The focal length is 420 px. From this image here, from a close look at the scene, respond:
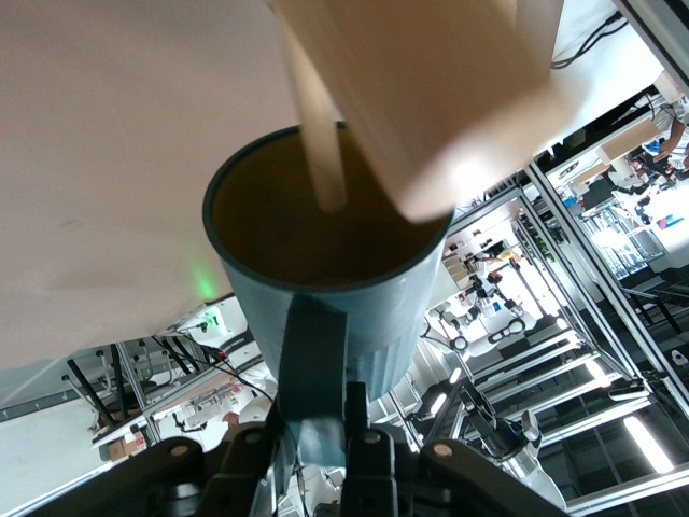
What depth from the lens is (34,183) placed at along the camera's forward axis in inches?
16.67

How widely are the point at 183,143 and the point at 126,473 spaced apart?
1.476 ft

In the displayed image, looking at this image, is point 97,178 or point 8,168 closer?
point 8,168

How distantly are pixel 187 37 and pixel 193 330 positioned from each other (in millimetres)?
964

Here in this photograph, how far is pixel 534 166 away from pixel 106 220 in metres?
1.410

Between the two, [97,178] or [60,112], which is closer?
[60,112]

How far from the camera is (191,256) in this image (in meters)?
0.794

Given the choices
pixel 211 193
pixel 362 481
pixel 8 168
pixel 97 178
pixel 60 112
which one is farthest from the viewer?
pixel 97 178

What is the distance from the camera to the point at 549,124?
0.112 metres

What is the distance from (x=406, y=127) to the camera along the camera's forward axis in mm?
110

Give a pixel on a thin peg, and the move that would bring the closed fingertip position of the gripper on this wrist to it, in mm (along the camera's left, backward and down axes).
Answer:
(312, 119), offset (2, 24, -111)

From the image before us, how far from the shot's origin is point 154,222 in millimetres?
613

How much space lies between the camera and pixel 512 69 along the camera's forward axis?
10.4 cm

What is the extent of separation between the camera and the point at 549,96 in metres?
0.107

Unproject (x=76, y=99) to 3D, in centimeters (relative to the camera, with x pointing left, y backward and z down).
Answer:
(23.6, -36.0, -14.2)

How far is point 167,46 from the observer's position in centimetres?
35.7

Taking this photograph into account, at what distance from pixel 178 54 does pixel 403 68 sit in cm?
33.8

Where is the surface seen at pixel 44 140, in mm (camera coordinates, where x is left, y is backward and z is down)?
(280, -382, -113)
